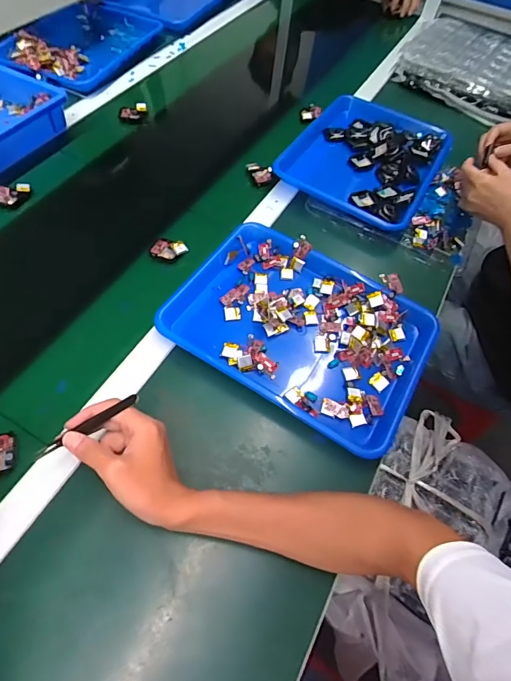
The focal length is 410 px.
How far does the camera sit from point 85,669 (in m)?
0.377

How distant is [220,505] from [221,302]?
11.03 inches

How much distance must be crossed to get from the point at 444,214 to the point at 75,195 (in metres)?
0.990

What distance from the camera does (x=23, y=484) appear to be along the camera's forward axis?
1.421 feet

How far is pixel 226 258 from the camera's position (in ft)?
1.990

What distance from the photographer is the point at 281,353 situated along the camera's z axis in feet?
1.779

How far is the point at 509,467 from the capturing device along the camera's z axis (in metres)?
1.355

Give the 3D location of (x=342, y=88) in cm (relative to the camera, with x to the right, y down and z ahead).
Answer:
(20.4, -59.1, 96.1)

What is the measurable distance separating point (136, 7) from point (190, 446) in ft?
3.799

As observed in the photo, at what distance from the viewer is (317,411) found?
1.660 ft

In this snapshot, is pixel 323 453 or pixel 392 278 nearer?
pixel 323 453

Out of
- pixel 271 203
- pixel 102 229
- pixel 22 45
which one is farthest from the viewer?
pixel 102 229

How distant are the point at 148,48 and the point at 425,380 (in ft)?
3.131

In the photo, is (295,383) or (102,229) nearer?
(295,383)

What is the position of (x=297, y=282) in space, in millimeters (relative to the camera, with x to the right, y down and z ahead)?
(62, -87, 612)

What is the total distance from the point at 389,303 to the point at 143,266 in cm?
36.3

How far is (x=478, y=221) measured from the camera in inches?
27.78

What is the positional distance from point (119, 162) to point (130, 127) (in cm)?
47.9

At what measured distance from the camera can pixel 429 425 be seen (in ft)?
2.698

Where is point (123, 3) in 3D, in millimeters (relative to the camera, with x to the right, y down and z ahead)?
(-345, -881, 1068)

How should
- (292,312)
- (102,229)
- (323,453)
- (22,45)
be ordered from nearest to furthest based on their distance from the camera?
(323,453) → (292,312) → (22,45) → (102,229)

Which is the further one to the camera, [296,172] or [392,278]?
[296,172]

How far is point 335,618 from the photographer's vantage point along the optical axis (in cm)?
68.8
